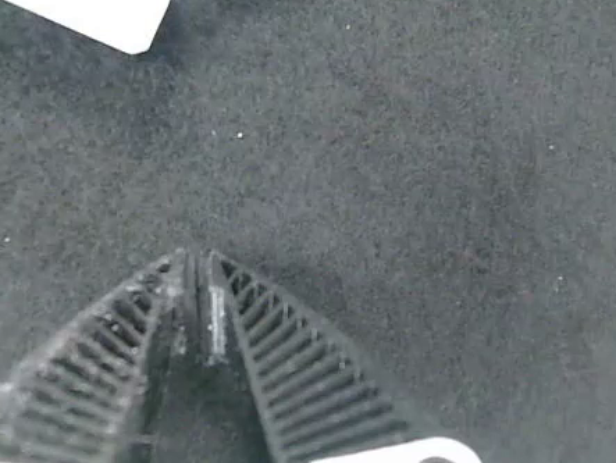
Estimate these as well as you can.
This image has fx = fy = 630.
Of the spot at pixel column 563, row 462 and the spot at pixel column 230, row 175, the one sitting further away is the spot at pixel column 563, row 462.
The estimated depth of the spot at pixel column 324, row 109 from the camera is 151 millimeters.
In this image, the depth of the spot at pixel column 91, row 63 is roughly 132 millimeters.
